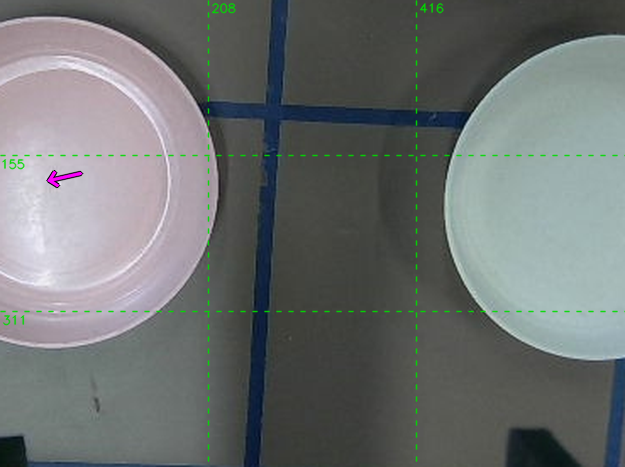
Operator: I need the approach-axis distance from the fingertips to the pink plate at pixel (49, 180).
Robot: 13.4 inches
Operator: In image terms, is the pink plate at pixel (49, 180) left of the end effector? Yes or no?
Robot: yes
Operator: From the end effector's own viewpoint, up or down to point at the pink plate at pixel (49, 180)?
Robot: up
